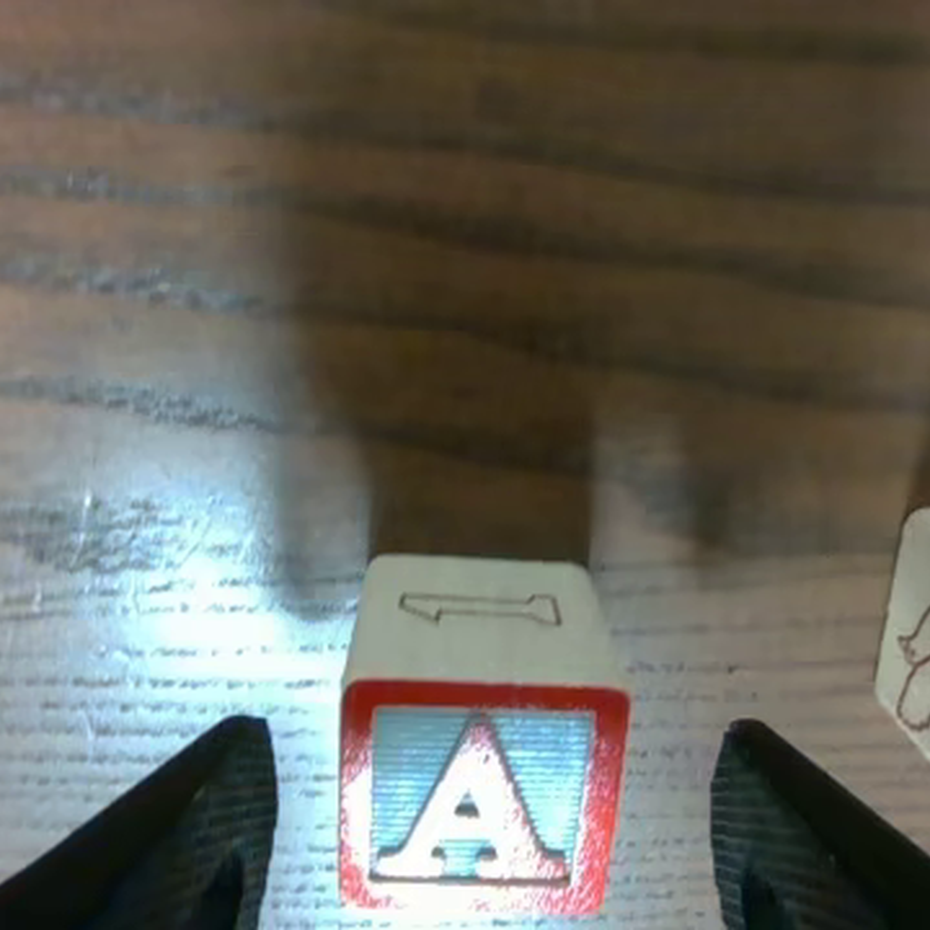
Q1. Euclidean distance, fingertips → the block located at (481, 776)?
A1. 1.0 centimetres.

